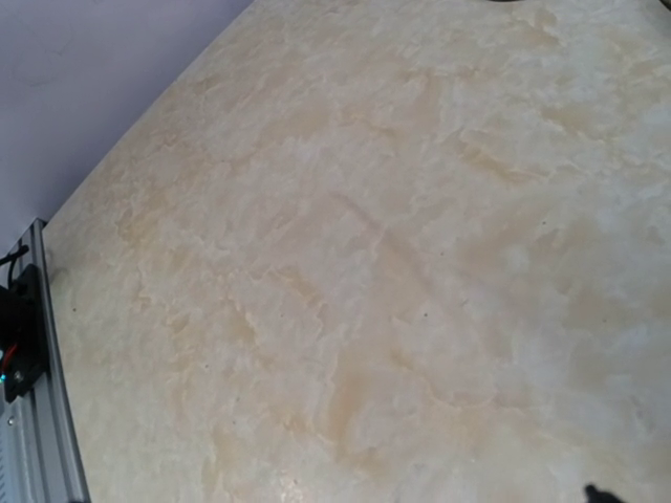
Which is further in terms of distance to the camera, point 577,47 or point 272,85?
point 272,85

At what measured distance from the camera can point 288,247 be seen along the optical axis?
387mm

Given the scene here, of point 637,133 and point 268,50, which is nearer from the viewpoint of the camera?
point 637,133

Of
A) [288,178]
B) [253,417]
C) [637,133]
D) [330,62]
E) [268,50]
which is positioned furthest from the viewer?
[268,50]

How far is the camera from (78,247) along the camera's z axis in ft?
1.95

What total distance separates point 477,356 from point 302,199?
0.639ft

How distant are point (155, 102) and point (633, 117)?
59.3cm

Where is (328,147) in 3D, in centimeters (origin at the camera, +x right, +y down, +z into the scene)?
(-0.1, -8.4, 42.3)

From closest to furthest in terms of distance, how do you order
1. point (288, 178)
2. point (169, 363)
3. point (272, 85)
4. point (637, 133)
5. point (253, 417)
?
point (637, 133)
point (253, 417)
point (169, 363)
point (288, 178)
point (272, 85)

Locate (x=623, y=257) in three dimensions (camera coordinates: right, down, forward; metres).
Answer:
(0.147, 0.003, 0.248)

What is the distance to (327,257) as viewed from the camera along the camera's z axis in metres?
0.36

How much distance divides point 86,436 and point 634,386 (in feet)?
1.32

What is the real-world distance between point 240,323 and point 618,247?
9.79 inches

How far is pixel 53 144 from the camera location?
2.262 feet

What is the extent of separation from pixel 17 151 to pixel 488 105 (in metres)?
0.63

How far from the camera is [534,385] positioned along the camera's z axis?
0.24 metres

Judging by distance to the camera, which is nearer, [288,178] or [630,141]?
[630,141]

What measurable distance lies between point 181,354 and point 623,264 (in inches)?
12.01

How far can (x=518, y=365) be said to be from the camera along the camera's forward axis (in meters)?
0.25

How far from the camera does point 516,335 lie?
0.852 ft

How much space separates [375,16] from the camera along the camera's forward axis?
0.49 meters

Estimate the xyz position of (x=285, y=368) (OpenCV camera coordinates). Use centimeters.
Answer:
(-2.8, 7.3, 33.2)

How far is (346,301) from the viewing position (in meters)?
0.33
